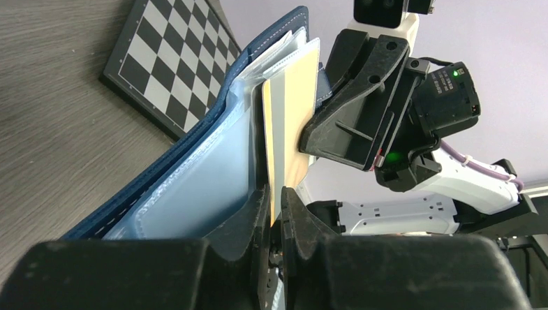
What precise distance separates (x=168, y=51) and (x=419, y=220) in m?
0.472

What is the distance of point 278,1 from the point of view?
656 millimetres

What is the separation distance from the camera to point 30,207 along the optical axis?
0.233m

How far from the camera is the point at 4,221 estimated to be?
216 mm

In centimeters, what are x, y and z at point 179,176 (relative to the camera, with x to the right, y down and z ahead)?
(-3.0, 0.7, 9.8)

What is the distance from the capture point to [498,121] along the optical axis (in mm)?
712

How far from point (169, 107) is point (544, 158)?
88.9 cm

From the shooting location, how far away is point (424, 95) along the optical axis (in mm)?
283

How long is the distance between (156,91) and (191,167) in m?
0.300

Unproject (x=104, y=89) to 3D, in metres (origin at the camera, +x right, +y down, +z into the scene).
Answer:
(-0.180, -0.070, 0.321)

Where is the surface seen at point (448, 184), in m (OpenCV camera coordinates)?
(0.232, 0.039, 0.393)

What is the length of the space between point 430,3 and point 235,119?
0.202 meters

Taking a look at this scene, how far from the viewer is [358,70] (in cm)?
22.5

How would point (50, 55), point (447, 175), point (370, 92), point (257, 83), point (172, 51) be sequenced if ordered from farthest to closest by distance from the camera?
point (172, 51), point (447, 175), point (50, 55), point (370, 92), point (257, 83)

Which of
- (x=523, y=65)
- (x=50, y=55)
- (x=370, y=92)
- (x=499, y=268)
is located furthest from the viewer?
(x=523, y=65)

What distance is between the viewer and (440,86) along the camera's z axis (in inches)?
10.97

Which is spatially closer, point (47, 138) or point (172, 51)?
point (47, 138)

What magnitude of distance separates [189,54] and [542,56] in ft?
2.388

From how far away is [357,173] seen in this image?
85.4 centimetres

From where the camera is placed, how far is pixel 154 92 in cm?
36.3

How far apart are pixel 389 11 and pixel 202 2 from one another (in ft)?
1.324

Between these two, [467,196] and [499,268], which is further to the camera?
[467,196]

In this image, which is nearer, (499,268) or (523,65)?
(499,268)
